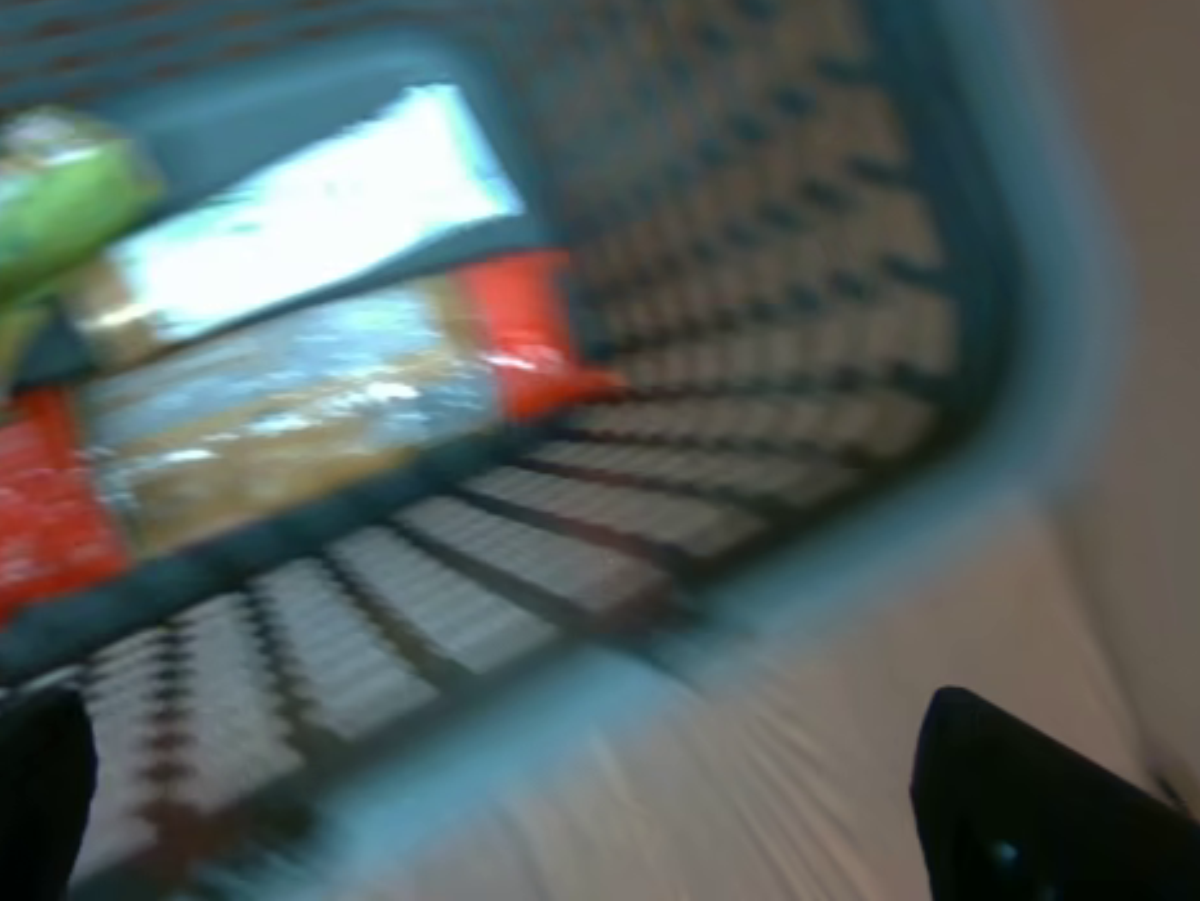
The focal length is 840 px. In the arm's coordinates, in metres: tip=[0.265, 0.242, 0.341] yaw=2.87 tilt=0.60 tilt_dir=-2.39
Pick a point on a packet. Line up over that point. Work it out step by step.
Packet: at (135, 462)
Going straight down, the gripper lands at: (264, 540)
Offset right in the picture ≈ -0.056 m
Offset up in the picture ≈ 0.035 m
Picture right, in the arm's axes = (cos(yaw), sin(yaw)) = (cos(2.87), sin(2.87)) = (-0.963, 0.268)
Picture up, in the arm's axes = (-sin(yaw), cos(yaw)) = (-0.268, -0.963)
Move = offset right × picture right + offset up × picture up = -0.056 × (-0.963, 0.268) + 0.035 × (-0.268, -0.963) = (0.045, -0.049) m
Target = tip + move = (0.265, 0.242) + (0.045, -0.049) = (0.310, 0.193) m
Distance to move = √(0.045² + (-0.049)²) = 0.067 m
Lined up already (within 0.02 m)? 0.067 ≥ 0.02, so no
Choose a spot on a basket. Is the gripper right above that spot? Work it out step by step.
Basket: at (724, 114)
Going straight down, the gripper lands at: (264, 540)
Offset right in the picture ≈ 0.155 m
Offset up in the picture ≈ 0.168 m
Picture right, in the arm's axes = (cos(yaw), sin(yaw)) = (cos(2.87), sin(2.87)) = (-0.963, 0.268)
Picture up, in the arm's axes = (-sin(yaw), cos(yaw)) = (-0.268, -0.963)
Move = offset right × picture right + offset up × picture up = 0.155 × (-0.963, 0.268) + 0.168 × (-0.268, -0.963) = (-0.194, -0.120) m
Target = tip + move = (0.265, 0.242) + (-0.194, -0.120) = (0.071, 0.122) m
Distance to move = √((-0.194)² + (-0.120)²) = 0.228 m
Lined up (within 0.02 m)? 0.228 ≥ 0.02, so no
